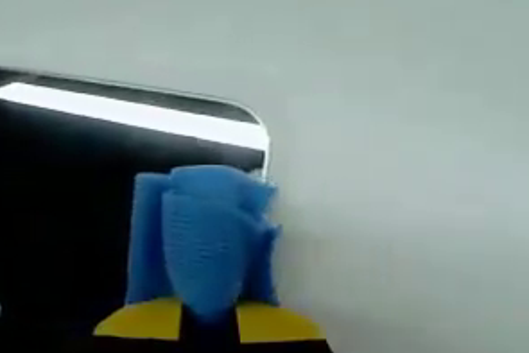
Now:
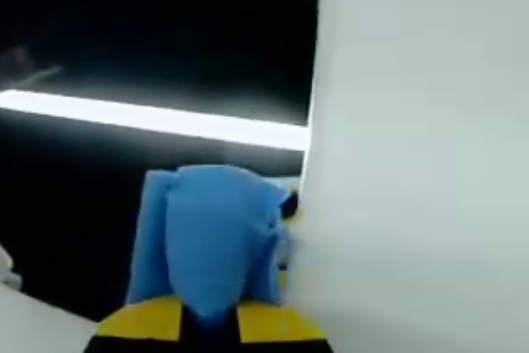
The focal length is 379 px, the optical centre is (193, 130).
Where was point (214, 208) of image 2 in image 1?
moved
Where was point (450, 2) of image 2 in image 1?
[426, 154]
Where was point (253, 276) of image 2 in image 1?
on the gripper
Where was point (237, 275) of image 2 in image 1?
on the gripper
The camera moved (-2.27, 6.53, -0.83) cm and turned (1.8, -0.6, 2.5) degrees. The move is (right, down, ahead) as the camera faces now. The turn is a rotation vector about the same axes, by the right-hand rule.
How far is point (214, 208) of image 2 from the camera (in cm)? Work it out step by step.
In image 1: it moved, so can't triangulate
Depth ≈ 10.5 cm
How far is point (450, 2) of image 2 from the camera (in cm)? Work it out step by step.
In image 1: (426, 154)
Lens distortion: too large to triangulate
Depth ≈ 13.2 cm
